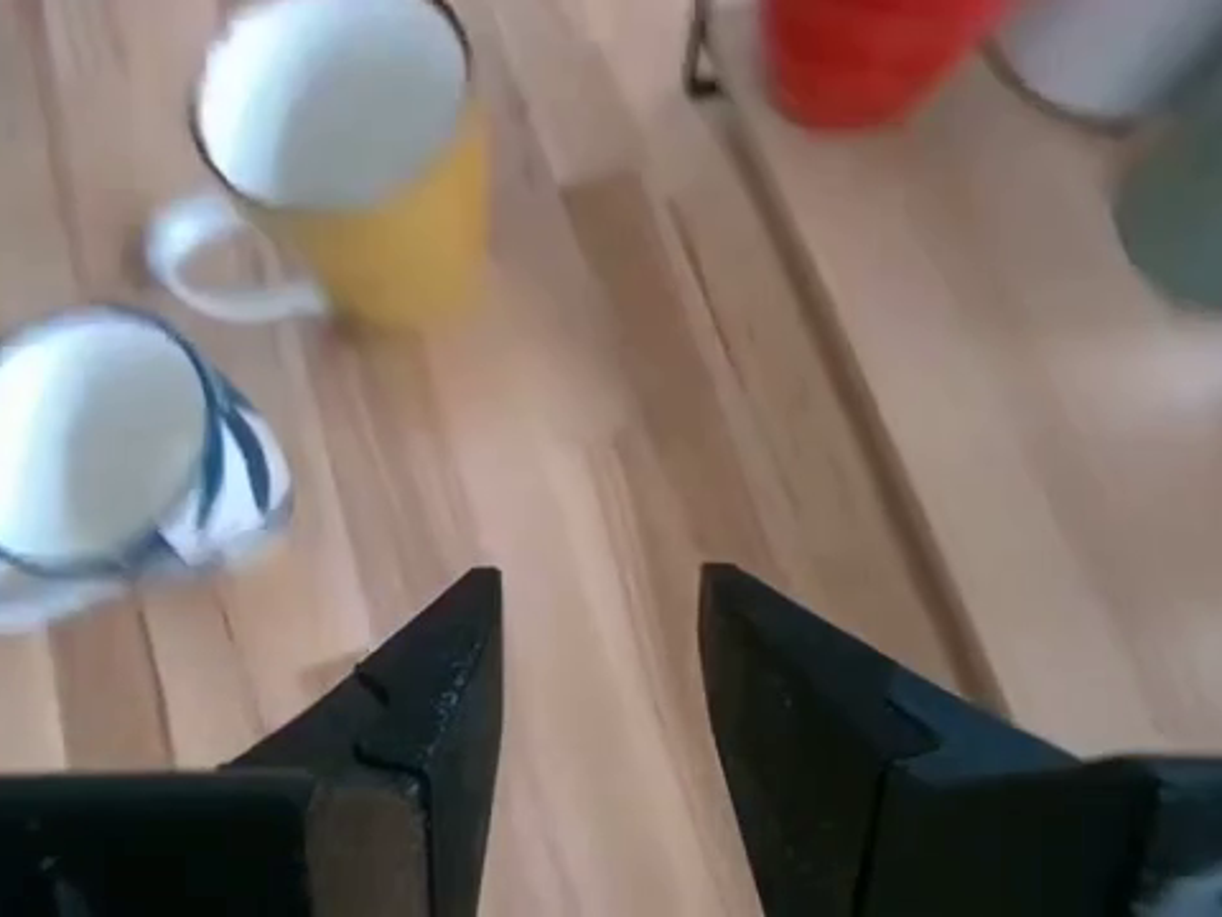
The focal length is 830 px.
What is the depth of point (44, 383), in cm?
26.4
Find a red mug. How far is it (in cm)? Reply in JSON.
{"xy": [859, 52], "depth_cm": 26.9}
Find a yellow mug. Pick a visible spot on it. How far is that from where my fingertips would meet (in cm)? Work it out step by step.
Where the fingertips would meet: at (607, 601), depth: about 10.9 cm
Yellow mug: at (339, 115), depth: about 27.9 cm
Forward = object depth - fingertip depth = 27.9 - 10.9 = 17.0 cm
Right of the fingertips: about -7.4 cm
Down from the fingertips: about -13.5 cm
Total distance = sqrt(forward^2 + right^2 + down^2) = sqrt(17.0^2 + (-7.4)^2 + (-13.5)^2) = 22.9 cm
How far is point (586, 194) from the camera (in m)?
0.377
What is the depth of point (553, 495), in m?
0.344
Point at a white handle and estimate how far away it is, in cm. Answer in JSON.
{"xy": [197, 217], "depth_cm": 38.4}
